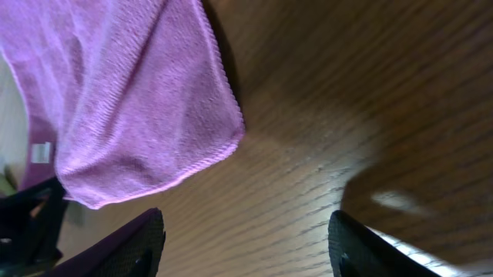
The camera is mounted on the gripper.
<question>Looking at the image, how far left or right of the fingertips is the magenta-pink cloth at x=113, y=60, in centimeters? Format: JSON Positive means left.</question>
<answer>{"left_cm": 7}</answer>
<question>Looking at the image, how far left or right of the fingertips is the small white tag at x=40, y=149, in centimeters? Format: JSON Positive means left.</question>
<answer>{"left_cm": 20}</answer>
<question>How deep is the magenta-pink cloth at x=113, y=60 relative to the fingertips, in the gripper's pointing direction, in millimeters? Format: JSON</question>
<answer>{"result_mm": 60}</answer>
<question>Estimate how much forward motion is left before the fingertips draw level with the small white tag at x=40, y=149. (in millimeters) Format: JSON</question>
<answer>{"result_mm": 145}</answer>
